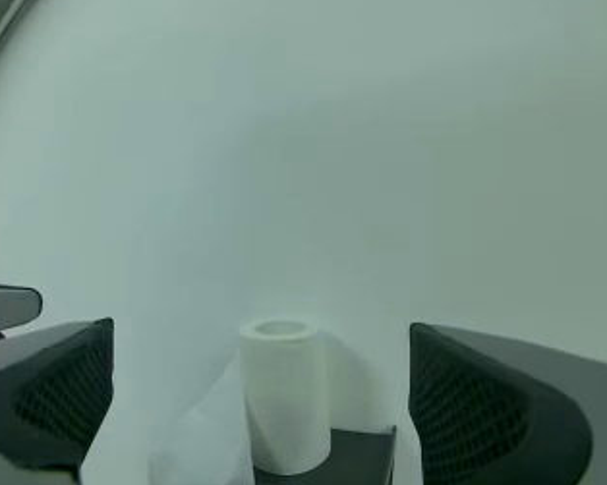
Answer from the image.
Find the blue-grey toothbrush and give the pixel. The camera can't see the blue-grey toothbrush from here.
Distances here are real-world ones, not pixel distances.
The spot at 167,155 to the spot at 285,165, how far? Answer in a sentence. The distance separating the spot at 167,155 and the spot at 285,165 is roughly 161 millimetres.
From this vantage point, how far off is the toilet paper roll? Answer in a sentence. The distance from the camera to the toilet paper roll comes out to 206 millimetres.
